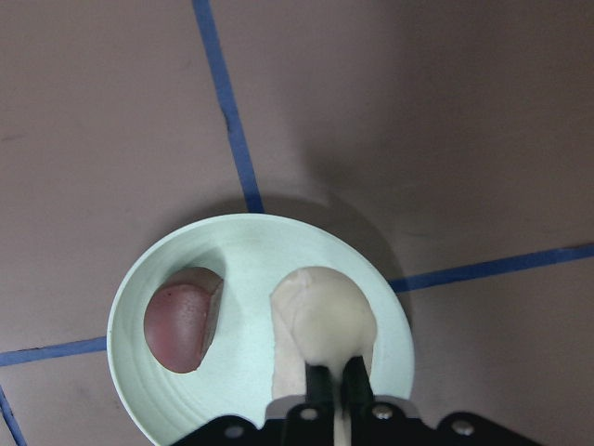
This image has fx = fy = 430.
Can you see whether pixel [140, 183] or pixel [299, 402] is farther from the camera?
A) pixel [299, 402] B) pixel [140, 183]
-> B
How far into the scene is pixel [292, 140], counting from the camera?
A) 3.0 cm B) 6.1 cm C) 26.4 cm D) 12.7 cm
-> C
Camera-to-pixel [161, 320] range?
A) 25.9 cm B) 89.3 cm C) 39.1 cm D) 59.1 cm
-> A
